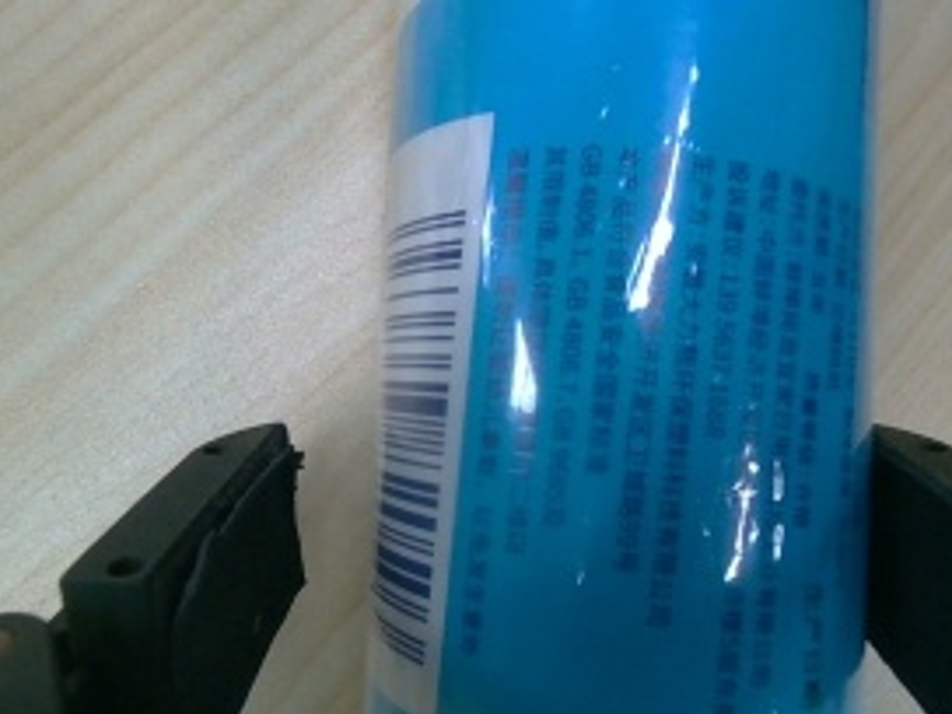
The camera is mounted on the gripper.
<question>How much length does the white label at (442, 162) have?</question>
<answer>Somewhere around 5.2 centimeters.</answer>
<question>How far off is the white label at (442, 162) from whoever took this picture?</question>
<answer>The camera is 6.5 centimeters from the white label at (442, 162).</answer>
